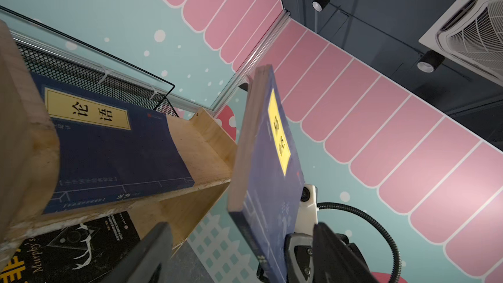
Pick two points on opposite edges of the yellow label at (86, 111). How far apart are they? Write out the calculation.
True size ≈ 2.7 cm
Opposite edges: (84, 122), (90, 100)
Apparent size = sqrt((90 - 84)^2 + (122 - 100)^2) = 23 px
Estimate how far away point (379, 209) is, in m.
0.630
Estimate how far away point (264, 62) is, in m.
0.833
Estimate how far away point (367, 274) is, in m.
0.063
